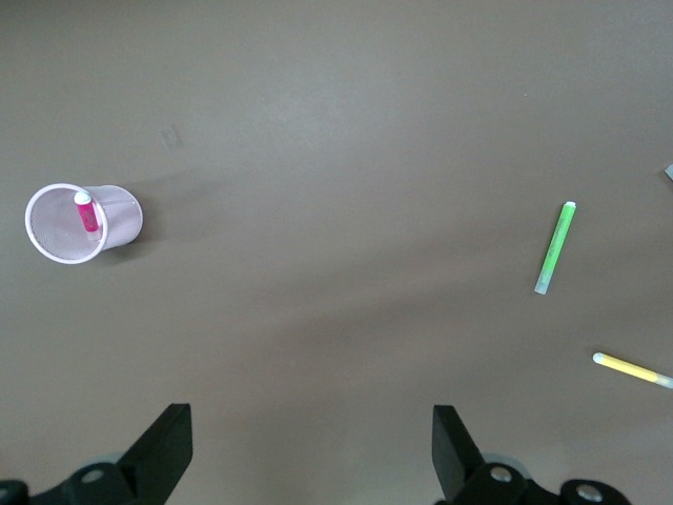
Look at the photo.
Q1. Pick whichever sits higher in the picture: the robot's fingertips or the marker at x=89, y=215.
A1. The marker at x=89, y=215 is higher in the picture.

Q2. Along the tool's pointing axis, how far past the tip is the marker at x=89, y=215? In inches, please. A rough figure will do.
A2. Approx. 12 in.

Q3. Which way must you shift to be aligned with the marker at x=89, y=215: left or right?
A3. The marker at x=89, y=215? left.

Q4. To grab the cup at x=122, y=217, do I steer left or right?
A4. The cup at x=122, y=217? left.

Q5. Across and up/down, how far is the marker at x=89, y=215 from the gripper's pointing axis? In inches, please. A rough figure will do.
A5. You'd move 11 in to the left and 3 in up.

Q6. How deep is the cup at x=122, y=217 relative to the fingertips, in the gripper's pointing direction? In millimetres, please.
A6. 324 mm along the approach axis.

